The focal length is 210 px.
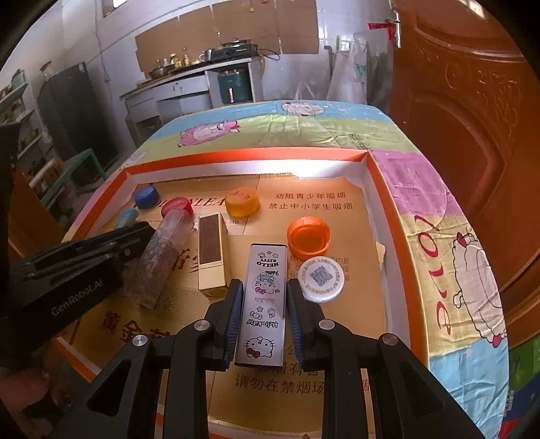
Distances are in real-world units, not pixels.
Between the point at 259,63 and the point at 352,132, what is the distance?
1568 millimetres

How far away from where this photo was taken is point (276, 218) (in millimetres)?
170

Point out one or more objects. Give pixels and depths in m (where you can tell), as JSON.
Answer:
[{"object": "orange cap", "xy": [308, 235], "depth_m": 0.143}, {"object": "tray", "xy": [385, 189], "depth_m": 0.143}, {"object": "white cap", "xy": [321, 279], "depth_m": 0.118}, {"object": "white Hello Kitty lighter", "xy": [265, 304], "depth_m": 0.111}, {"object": "gold box", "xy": [211, 252], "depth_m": 0.131}, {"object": "clear glitter lighter", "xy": [162, 260]}]

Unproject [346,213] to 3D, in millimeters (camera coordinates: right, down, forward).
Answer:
(67, -15, 164)

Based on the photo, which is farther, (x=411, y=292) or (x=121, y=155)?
(x=121, y=155)

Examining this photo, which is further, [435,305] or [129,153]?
[129,153]

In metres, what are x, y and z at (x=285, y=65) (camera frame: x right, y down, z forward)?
(0.165, -1.442, 1.386)

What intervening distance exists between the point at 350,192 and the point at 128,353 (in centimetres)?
19.7

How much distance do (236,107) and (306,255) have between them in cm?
44.4

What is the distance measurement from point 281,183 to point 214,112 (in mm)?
361

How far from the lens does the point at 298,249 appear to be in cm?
13.6

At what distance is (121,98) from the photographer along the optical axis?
1225 millimetres

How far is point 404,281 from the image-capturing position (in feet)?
0.34

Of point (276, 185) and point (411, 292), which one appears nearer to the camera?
point (411, 292)

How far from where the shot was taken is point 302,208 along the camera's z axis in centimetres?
17.5

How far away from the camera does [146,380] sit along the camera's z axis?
49 mm

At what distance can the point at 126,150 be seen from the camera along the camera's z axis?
2.16 meters

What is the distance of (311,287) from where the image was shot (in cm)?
11.5
